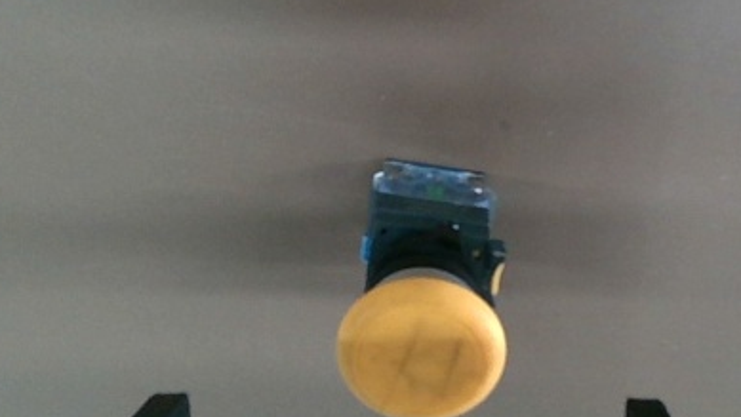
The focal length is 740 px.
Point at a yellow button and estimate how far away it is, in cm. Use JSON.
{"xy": [418, 341], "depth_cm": 16.4}
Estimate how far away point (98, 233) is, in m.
0.238
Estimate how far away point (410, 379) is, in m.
0.167
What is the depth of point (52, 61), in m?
0.217
